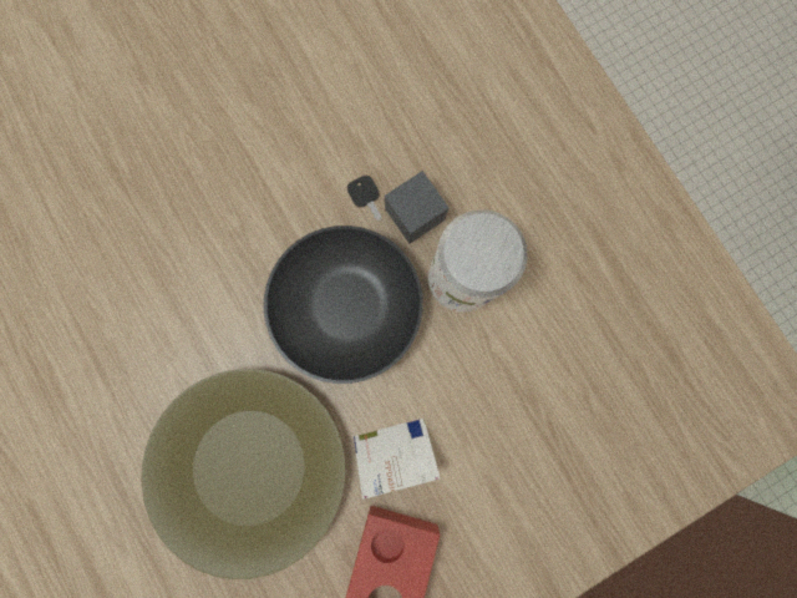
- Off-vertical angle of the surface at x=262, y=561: 65 degrees
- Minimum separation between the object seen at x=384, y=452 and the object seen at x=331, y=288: 5.8cm
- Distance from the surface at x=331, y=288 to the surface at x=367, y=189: 10.4cm
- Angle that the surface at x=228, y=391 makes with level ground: 25 degrees
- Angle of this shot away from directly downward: 7 degrees
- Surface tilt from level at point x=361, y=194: 0 degrees
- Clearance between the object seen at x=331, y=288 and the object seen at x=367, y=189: 3.1cm
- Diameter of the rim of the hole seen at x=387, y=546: 2.8cm
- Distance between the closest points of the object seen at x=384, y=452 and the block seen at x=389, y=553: 1.7cm
